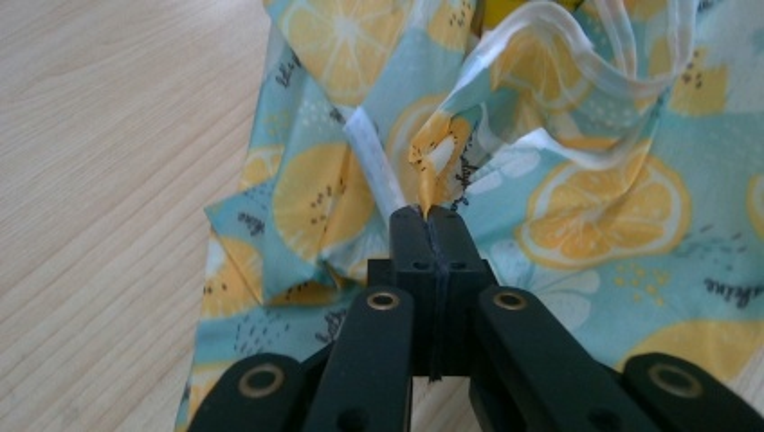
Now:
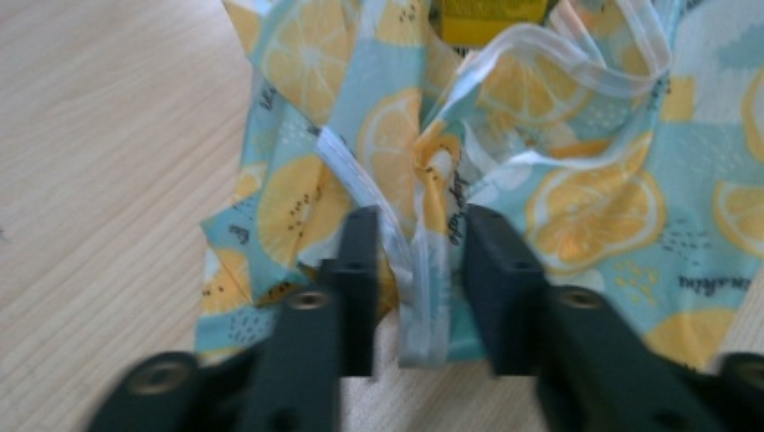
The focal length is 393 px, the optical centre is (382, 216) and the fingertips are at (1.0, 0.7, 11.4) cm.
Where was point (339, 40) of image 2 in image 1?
[383, 22]
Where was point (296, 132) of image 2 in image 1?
[317, 114]
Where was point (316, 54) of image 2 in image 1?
[353, 29]
